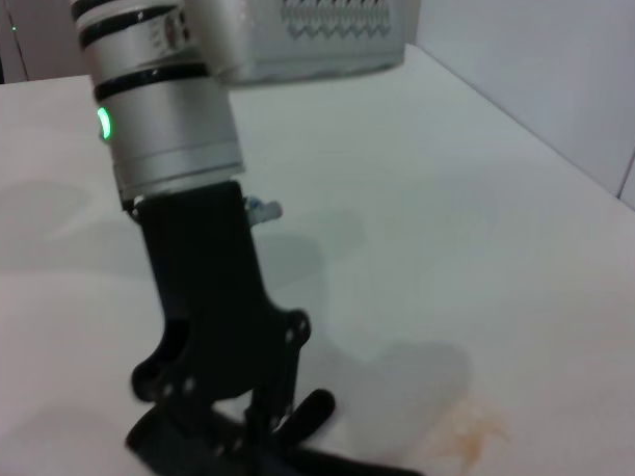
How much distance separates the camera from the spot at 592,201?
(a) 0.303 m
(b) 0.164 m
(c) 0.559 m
c
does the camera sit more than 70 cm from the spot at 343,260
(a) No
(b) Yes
a
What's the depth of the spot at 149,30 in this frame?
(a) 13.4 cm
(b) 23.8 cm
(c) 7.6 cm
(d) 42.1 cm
b
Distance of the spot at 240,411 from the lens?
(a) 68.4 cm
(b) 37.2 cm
b
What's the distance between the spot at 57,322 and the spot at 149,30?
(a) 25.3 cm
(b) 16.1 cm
a
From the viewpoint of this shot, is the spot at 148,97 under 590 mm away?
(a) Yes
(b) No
a
